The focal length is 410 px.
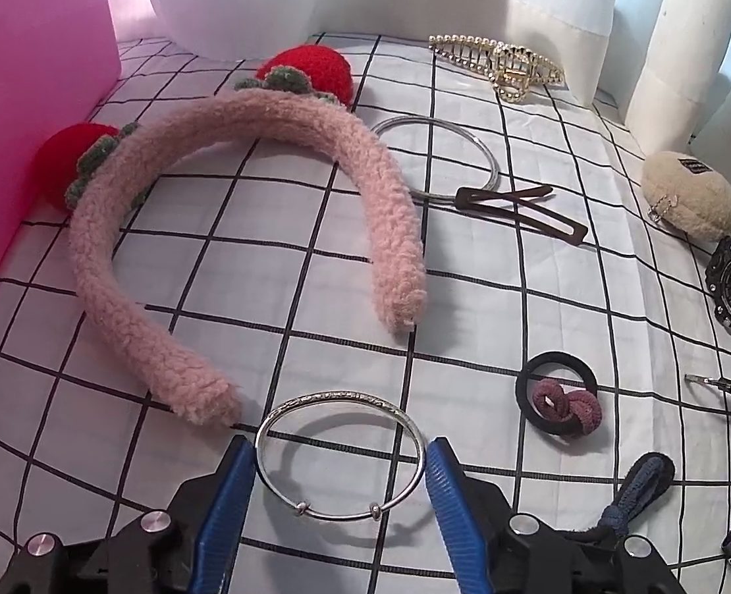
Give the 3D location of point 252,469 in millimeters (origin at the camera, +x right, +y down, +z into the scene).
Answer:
(-33, 50, 106)

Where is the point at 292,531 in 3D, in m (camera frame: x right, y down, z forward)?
(-0.023, 0.076, 0.115)

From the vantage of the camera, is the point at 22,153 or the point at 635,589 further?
the point at 22,153

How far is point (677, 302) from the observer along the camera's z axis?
7.14 inches

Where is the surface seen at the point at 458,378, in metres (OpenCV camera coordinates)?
(0.035, 0.030, 0.148)

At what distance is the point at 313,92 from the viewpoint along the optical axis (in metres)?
0.184

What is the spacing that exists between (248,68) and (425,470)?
28.0 centimetres

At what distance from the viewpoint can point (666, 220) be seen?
8.48 inches

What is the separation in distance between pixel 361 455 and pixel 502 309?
84mm

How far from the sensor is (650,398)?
0.148 metres

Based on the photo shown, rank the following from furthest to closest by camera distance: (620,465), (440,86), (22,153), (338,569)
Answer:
(440,86)
(22,153)
(620,465)
(338,569)

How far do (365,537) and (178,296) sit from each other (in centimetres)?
11.9

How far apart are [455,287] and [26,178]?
239 mm

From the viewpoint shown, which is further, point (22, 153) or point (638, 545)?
point (22, 153)

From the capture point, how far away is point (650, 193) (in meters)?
0.210

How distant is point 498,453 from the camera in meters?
0.134

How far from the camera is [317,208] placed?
18.4 cm

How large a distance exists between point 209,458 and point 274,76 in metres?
0.174

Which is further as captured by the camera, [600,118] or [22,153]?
[600,118]

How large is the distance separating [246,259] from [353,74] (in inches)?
6.66

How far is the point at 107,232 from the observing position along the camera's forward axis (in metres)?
0.154

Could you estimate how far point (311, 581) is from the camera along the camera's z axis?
0.347 feet

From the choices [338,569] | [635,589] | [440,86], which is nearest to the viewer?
[635,589]
